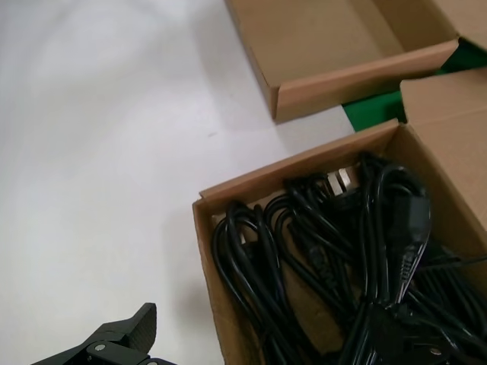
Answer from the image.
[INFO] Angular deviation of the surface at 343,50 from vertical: 88 deg
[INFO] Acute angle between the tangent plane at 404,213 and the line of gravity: 53 deg
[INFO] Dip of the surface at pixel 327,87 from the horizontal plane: 84 deg
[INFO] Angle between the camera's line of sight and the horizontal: 67 deg
